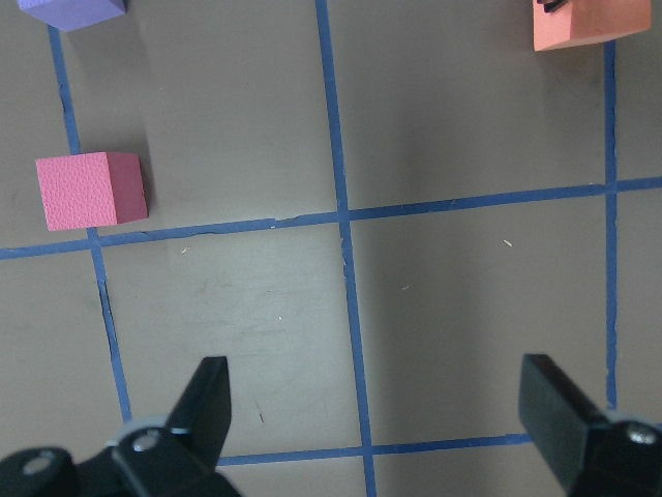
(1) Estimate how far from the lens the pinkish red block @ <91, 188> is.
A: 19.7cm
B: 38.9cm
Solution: B
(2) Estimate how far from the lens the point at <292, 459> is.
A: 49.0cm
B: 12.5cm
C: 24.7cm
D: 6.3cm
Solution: A
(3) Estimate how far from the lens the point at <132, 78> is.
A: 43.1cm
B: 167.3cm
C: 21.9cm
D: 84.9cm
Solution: A
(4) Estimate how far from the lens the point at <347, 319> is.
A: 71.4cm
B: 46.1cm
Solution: B
